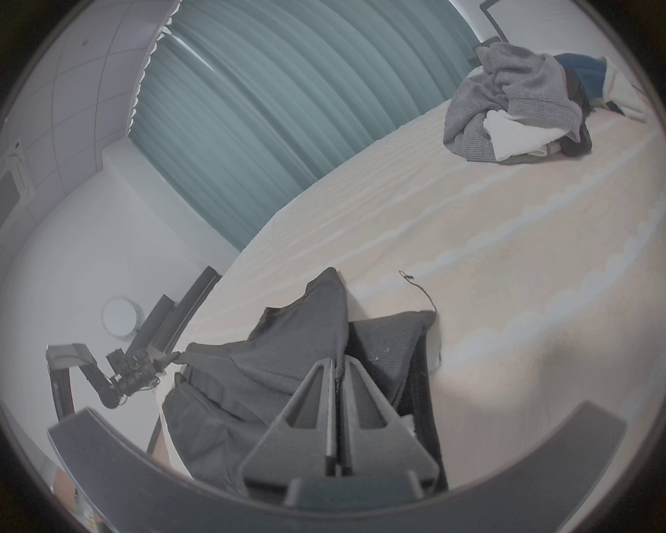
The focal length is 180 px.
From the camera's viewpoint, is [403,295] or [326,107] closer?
[403,295]

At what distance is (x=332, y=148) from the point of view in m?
1.28

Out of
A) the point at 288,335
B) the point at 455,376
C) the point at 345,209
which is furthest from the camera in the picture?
the point at 345,209

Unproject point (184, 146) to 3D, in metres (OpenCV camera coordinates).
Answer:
(-1.621, -1.314, 1.374)

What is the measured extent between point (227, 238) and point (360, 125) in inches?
85.28

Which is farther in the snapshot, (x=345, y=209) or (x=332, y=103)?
(x=332, y=103)

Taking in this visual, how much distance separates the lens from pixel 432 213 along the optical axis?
0.18 metres

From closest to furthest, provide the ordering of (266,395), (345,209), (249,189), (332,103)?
(266,395)
(345,209)
(332,103)
(249,189)

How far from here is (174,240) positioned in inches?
70.77

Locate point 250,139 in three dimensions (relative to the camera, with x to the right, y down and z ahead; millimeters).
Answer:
(-735, -1142, 1326)

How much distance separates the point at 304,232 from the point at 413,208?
0.29m

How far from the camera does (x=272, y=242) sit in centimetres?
64.0

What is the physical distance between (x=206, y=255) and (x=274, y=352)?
8.125 feet

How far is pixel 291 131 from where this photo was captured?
4.053 ft

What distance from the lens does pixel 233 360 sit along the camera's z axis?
0.21 metres

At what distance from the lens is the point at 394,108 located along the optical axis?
97.9 centimetres

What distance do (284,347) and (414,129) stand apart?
787 millimetres

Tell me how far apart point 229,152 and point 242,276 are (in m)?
1.58

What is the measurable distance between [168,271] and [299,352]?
2542 mm

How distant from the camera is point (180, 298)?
1796 millimetres

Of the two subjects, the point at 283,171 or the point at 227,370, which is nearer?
the point at 227,370

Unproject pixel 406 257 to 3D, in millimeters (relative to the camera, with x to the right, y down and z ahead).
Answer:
(72, -9, 167)

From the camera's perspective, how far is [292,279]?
299mm
